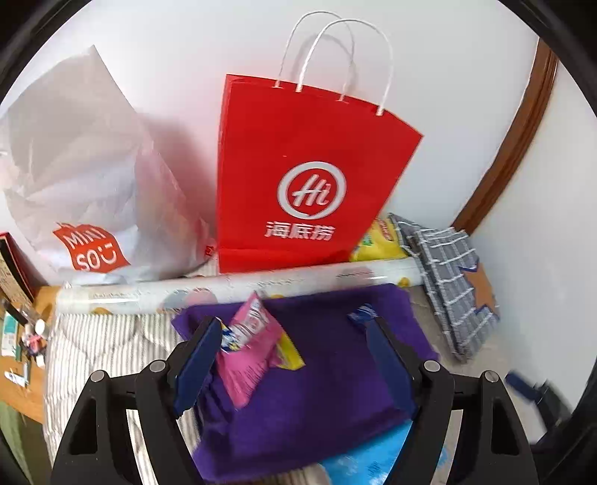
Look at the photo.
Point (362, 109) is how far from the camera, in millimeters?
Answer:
194 millimeters from the camera.
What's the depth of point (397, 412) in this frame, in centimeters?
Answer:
About 22.7 centimeters from the camera.
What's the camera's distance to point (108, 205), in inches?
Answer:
About 6.3 inches from the camera.
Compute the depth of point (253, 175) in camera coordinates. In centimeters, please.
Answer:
That's 23.7 centimeters.
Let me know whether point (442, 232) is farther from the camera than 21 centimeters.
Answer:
yes
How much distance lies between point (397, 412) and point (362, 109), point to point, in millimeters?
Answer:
Somewhere around 362 millimeters.
